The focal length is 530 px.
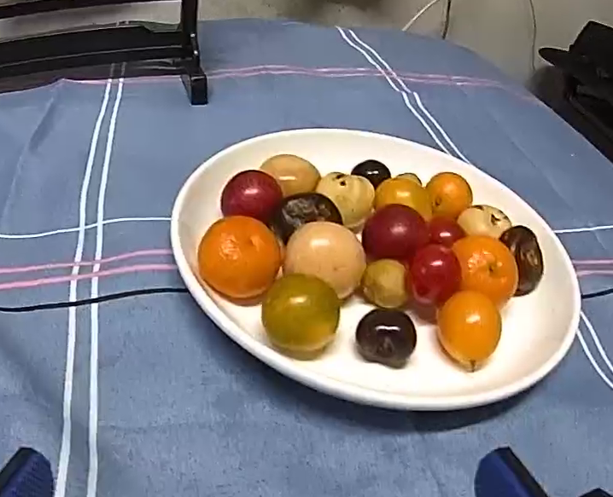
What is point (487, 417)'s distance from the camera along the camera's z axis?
0.249m

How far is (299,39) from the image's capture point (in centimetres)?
65.9

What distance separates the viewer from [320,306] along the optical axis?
24.8 cm

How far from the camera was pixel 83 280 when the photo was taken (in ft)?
0.950

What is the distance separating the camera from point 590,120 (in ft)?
3.741

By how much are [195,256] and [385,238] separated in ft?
0.359

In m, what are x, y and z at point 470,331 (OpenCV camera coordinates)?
(0.086, 0.041, 0.260)

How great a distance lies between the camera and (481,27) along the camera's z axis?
1260 millimetres

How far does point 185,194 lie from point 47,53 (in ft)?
1.060

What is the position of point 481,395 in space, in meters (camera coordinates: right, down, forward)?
(0.082, 0.066, 0.225)

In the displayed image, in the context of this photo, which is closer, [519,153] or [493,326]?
[493,326]

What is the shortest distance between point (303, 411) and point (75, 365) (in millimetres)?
120

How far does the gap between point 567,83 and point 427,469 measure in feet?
4.313

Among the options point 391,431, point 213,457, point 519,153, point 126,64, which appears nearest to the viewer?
point 213,457

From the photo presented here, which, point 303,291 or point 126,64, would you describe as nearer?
point 303,291

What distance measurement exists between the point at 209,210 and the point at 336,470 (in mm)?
179

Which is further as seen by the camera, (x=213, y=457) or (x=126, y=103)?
(x=126, y=103)

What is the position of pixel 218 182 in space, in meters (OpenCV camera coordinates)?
(-0.058, -0.045, 0.345)

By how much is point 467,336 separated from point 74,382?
7.98 inches

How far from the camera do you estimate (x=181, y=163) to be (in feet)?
1.342

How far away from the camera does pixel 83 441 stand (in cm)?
20.9

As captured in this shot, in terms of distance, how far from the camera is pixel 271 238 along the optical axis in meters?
0.283

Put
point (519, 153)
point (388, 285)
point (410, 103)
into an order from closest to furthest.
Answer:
point (388, 285) → point (519, 153) → point (410, 103)
